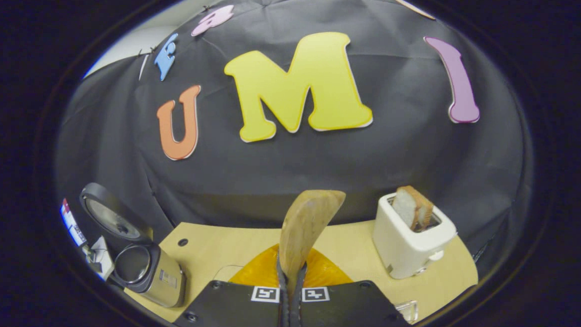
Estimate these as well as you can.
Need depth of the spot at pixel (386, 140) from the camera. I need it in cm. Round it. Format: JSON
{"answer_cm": 34}
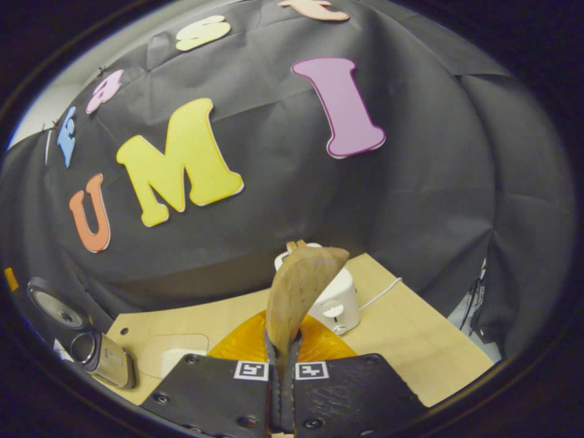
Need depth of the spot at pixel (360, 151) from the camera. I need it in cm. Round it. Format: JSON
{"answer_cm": 43}
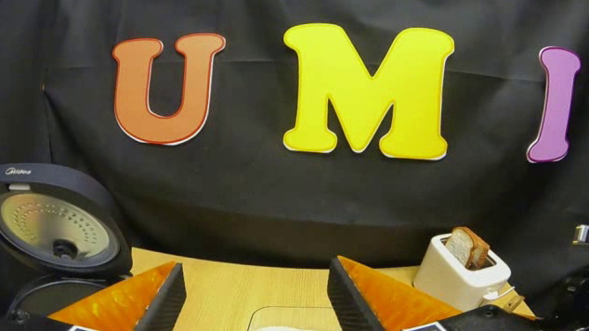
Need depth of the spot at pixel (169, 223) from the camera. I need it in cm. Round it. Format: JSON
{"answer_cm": 69}
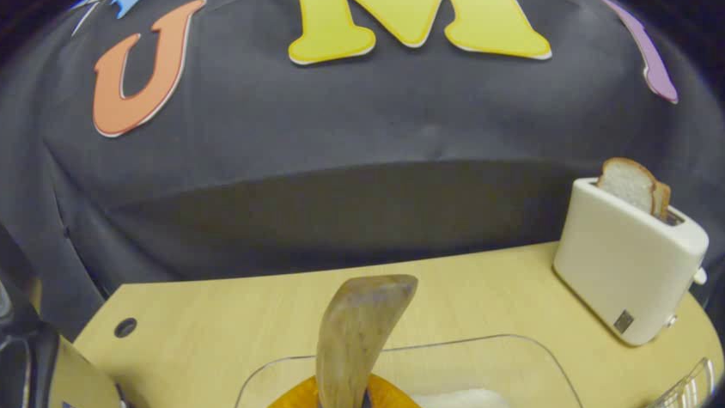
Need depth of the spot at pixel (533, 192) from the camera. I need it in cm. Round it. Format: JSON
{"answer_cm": 38}
